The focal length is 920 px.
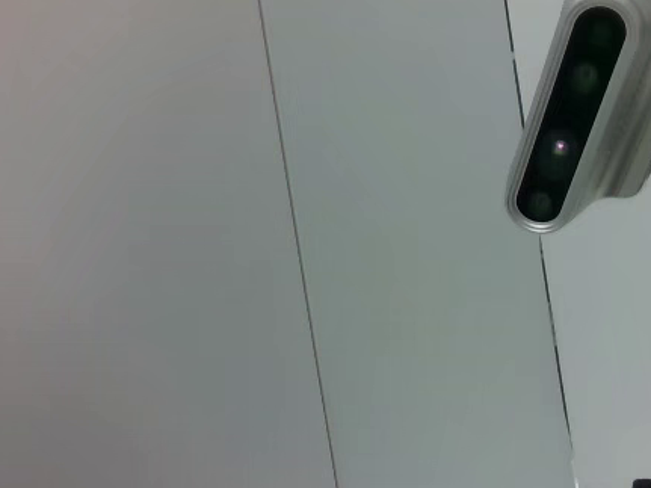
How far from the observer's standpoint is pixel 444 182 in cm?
80.1

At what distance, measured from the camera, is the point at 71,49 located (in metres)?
0.50

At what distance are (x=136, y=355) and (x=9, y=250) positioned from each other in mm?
97

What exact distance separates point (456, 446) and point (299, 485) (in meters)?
0.21

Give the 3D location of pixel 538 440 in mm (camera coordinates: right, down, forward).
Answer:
(208, 193, 899)

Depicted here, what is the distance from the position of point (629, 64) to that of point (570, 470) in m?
0.75

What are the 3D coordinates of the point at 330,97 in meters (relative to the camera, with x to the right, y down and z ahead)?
(0.003, -0.107, 0.681)

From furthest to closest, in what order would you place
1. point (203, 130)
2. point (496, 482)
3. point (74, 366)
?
point (496, 482) > point (203, 130) > point (74, 366)

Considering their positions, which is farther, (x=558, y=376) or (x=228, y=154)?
(x=558, y=376)

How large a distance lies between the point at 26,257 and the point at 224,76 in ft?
0.63

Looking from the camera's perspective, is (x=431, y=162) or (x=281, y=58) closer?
(x=281, y=58)

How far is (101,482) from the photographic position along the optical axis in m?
0.49

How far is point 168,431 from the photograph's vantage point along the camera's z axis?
1.735 ft

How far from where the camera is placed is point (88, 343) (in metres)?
0.49

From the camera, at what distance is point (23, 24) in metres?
0.48

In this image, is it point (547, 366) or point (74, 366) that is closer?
point (74, 366)

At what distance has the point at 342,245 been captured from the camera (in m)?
0.68

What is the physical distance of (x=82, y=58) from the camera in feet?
1.66

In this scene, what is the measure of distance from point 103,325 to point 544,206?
27.9 centimetres

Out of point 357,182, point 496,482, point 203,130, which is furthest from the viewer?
point 496,482

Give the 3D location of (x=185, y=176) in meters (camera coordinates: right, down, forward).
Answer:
(-0.085, -0.041, 0.558)

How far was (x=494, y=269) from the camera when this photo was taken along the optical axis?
2.824 ft

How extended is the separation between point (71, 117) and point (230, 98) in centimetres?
12.7
